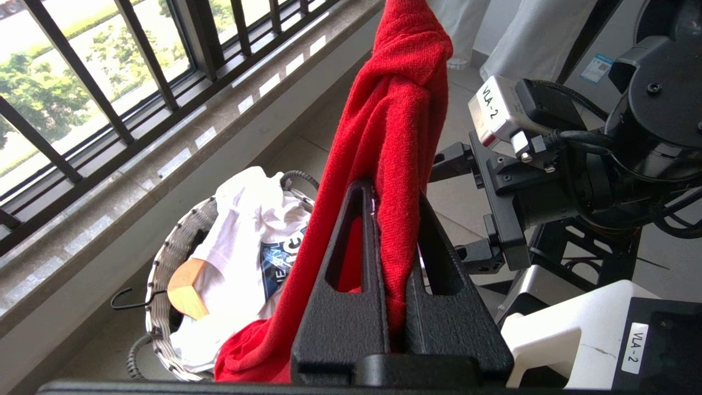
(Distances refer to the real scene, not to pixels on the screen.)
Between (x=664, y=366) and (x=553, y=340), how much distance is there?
13.3 cm

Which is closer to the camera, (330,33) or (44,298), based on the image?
(44,298)

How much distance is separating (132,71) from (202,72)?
19.2cm

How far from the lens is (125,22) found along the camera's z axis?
657 millimetres

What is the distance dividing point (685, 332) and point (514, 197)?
16.2 centimetres

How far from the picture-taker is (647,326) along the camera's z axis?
0.869ft

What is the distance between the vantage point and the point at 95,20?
644mm

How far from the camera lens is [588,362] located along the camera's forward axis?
0.29 meters

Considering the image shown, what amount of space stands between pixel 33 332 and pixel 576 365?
94.2 cm

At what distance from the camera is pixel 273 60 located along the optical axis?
1.06 meters

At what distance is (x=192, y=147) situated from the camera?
2.851 feet

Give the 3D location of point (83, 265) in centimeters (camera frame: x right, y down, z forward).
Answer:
(-55.5, 13.0, 73.2)

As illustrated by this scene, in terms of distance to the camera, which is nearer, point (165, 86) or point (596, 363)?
point (596, 363)

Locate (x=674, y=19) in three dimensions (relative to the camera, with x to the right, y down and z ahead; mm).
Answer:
(975, -552, 1063)

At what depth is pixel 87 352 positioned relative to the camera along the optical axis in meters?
0.86

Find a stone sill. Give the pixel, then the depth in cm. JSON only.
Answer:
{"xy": [165, 158], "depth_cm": 84.4}

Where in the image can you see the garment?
(395,110)

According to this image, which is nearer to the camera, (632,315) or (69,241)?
(632,315)

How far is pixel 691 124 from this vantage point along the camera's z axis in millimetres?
171
